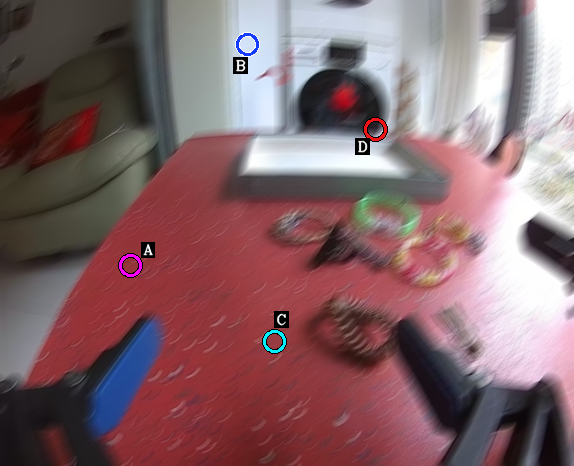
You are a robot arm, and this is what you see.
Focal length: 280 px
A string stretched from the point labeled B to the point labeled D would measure 83.5 cm.
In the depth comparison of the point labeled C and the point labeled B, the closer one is the point labeled C.
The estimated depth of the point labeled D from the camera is 143.0 cm.
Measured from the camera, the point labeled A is 24.9 cm away.
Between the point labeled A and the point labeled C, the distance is 17.1 cm.
